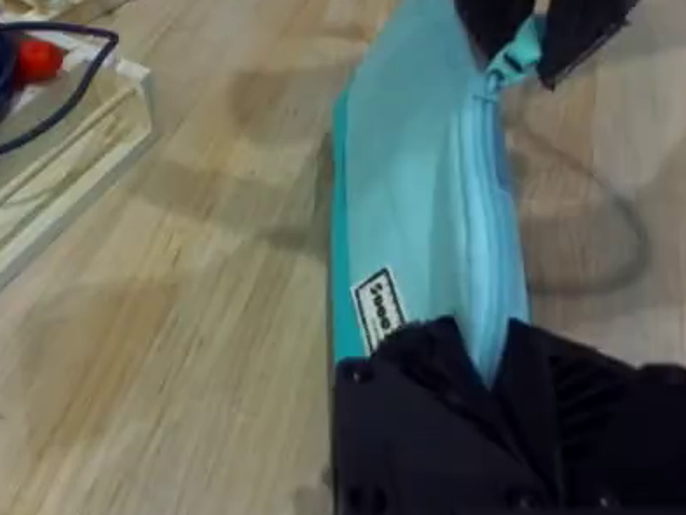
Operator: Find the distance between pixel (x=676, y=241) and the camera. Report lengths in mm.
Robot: Approximately 333 mm
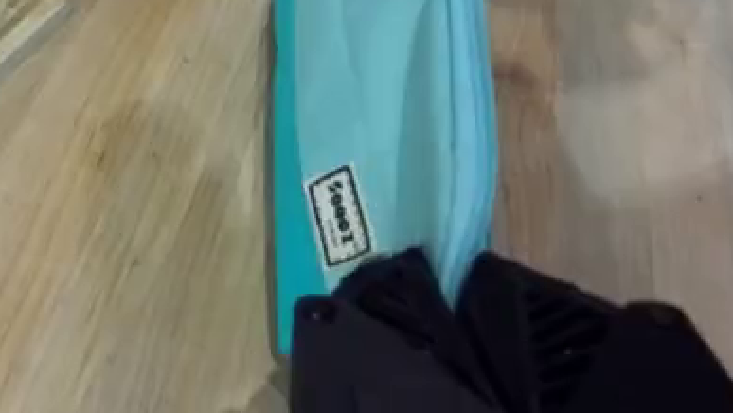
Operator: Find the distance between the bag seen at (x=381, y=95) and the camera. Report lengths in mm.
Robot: Approximately 211 mm
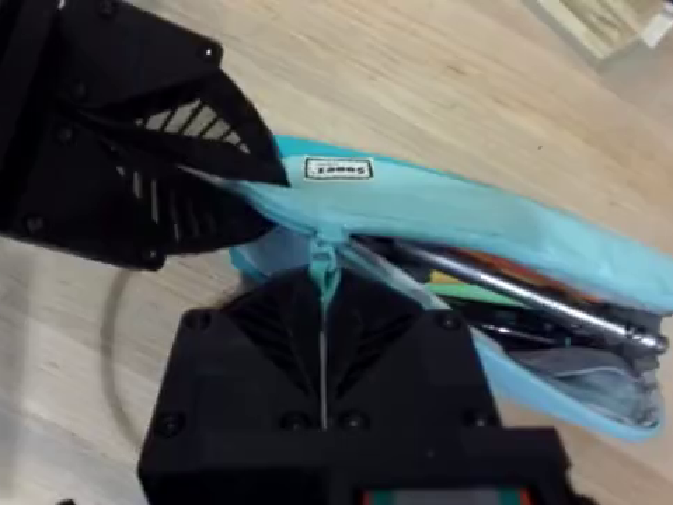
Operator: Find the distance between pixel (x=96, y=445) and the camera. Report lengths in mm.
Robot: Approximately 277 mm
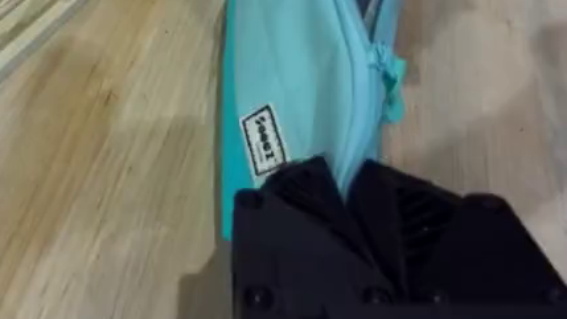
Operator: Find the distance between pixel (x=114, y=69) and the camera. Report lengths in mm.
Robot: Approximately 284 mm
